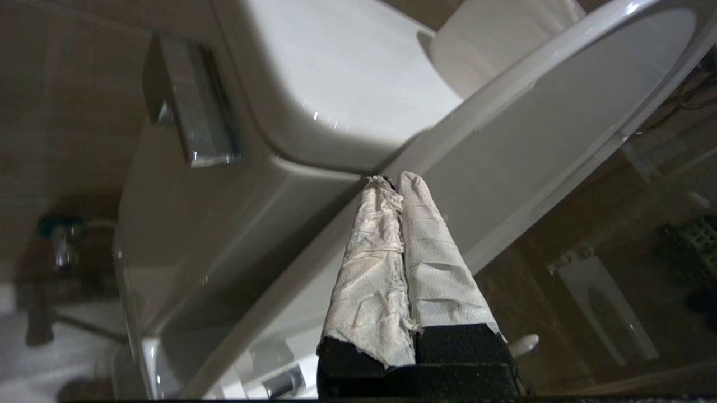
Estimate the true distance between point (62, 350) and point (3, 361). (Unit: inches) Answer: Approx. 2.7 in.
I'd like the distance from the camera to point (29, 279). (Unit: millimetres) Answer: Approx. 631 mm.
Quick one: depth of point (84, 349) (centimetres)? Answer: Approx. 63.8 cm.
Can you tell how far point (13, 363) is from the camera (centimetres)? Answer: Approx. 58.0 cm.
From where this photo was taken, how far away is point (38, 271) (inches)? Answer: Approx. 24.5 in.
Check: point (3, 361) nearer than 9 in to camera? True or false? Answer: False.
